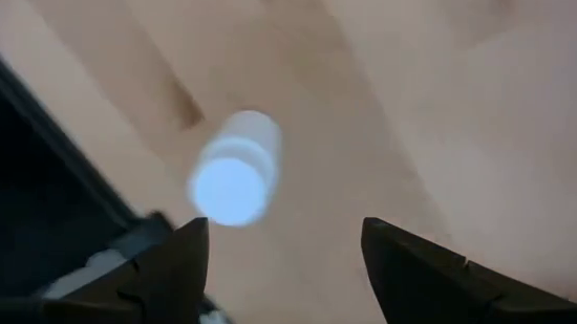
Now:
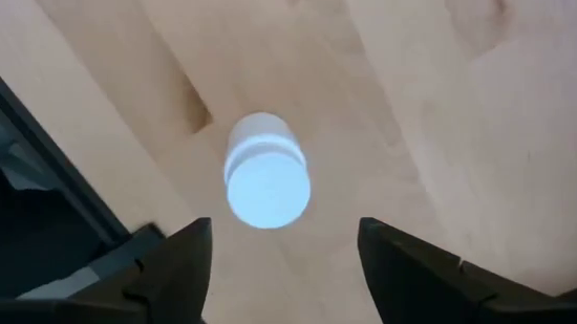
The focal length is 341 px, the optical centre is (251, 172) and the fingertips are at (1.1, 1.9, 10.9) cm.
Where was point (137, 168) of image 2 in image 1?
[141, 161]
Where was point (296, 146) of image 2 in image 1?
[268, 147]
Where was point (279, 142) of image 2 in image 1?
[245, 145]
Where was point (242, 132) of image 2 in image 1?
[225, 131]
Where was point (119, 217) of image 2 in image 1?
[130, 205]
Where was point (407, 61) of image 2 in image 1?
[397, 55]
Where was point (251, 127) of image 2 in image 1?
[231, 127]
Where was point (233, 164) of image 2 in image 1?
[204, 164]
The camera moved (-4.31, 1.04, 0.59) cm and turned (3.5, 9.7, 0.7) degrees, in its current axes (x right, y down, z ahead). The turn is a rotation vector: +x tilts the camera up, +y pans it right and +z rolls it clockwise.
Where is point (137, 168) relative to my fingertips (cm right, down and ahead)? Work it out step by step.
Same point in image 1: (141, 161)
Lens distortion: small
Without the rotation = (141, 161) rotated by (-3.5, -9.7, -0.7) degrees = (73, 184)
Parallax in x = 73 − 137 = -64 px
Pixels from centre = 73 − 251 = -178 px
Depth = (focal length × move right − pixels from centre × move ahead) / parallax = (341 × (-4.31) − (-178) × 0.59) / (-64) = (-1469.71 − (-105.02)) / (-64) = -1364.69 / (-64) = 21.3 cm
Right of the camera = (x − centre x) × depth / focal length = (137 − 251) × 21.3 / 341 = -7.1 cm
Down from the camera = (y − centre y) × depth / focal length = (168 − 172) × 21.3 / 341 = -0.2 cm
From the fingertips = (right, down, depth) − fingertips = (-7.1, -0.2, 21.3) − (1.1, 1.9, 10.9) = (-8.2, -2.1, 10.4) cm
Between the fingers? no
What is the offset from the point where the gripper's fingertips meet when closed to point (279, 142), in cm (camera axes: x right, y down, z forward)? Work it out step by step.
Same point in image 1: (245, 145)
Lens distortion: small
Without the rotation = (245, 145) rotated by (-3.5, -9.7, -0.7) degrees = (186, 166)
Parallax in x = 186 − 279 = -93 px
Pixels from centre = 186 − 251 = -65 px
Depth = (focal length × move right − pixels from centre × move ahead) / parallax = (341 × (-4.31) − (-65) × 0.59) / (-93) = (-1469.71 − (-38.35)) / (-93) = -1431.36 / (-93) = 15.4 cm
Right of the camera = (x − centre x) × depth / focal length = (279 − 251) × 15.4 / 341 = 1.3 cm
Down from the camera = (y − centre y) × depth / focal length = (142 − 172) × 15.4 / 341 = -1.4 cm
From the fingertips = (right, down, depth) − fingertips = (1.3, -1.4, 15.4) − (1.1, 1.9, 10.9) = (0.2, -3.3, 4.5) cm
Between the fingers? no
